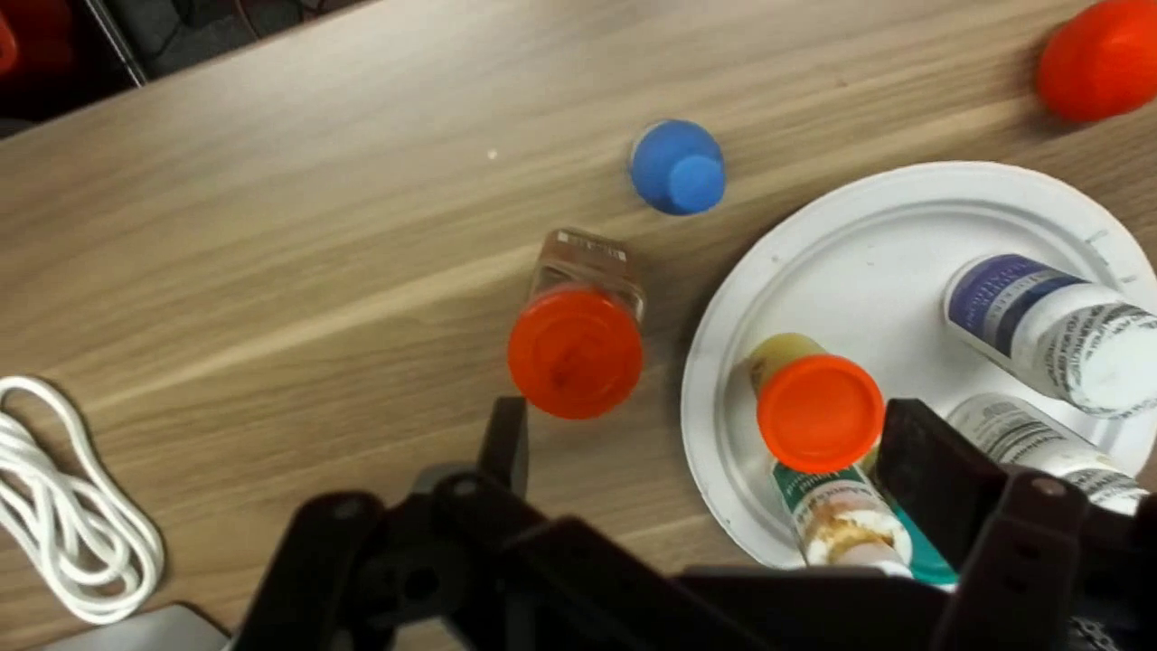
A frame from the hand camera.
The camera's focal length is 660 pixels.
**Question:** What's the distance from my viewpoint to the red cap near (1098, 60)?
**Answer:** 24.1 centimetres.

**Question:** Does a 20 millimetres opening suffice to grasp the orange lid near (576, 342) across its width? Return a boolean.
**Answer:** False

